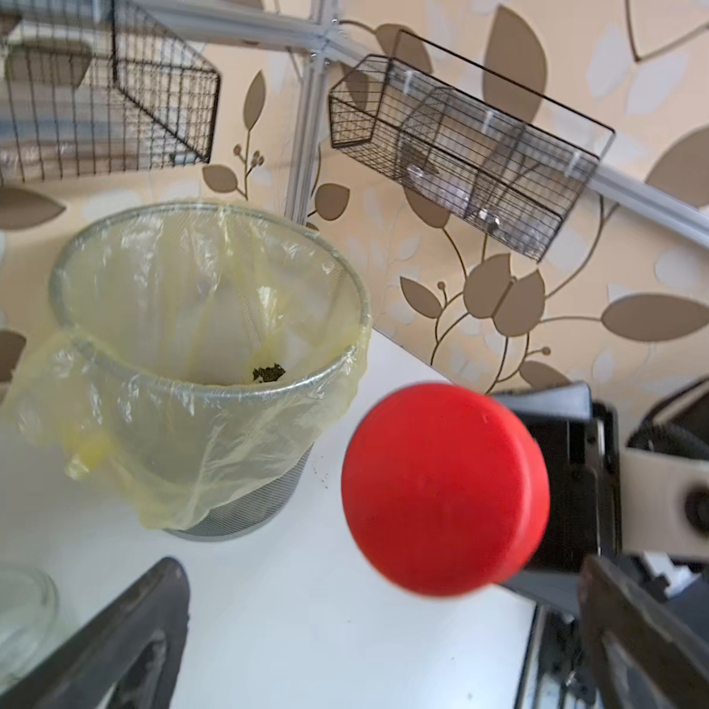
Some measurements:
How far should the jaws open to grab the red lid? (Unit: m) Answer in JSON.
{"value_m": 0.069}
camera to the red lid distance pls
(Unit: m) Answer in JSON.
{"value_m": 0.126}
